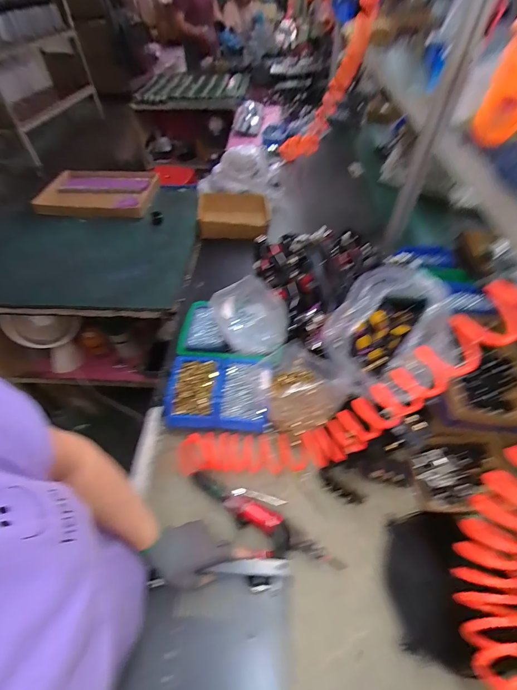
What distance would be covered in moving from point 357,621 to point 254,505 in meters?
0.228

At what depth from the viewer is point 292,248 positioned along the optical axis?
3.015ft

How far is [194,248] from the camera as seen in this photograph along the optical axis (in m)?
1.032

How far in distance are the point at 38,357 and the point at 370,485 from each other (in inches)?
48.85

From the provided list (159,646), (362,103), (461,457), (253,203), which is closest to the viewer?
(159,646)

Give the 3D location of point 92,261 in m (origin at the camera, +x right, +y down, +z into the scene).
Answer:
(-0.632, -0.320, 1.188)

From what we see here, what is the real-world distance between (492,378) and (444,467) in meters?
0.215

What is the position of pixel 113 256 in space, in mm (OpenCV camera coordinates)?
(-543, -332, 1170)

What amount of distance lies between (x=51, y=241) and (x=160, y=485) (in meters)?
1.166

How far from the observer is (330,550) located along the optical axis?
53.7 centimetres

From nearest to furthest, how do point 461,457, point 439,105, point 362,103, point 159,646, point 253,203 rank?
point 159,646 → point 461,457 → point 439,105 → point 253,203 → point 362,103

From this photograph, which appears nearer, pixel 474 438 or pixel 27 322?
pixel 474 438

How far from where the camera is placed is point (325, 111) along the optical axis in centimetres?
146.3

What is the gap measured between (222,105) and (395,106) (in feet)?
4.257

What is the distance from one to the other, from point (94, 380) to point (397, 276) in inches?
43.97

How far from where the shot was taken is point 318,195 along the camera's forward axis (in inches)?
57.70

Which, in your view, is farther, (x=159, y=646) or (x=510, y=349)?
(x=510, y=349)

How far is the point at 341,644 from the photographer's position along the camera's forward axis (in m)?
0.475

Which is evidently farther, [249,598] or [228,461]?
[228,461]

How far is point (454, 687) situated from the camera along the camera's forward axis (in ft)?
1.435

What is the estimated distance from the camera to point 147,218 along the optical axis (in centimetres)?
119.2

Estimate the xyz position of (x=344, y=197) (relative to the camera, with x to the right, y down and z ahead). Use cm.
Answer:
(39.9, -68.5, 144.4)

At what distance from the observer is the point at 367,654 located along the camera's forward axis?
1.527ft
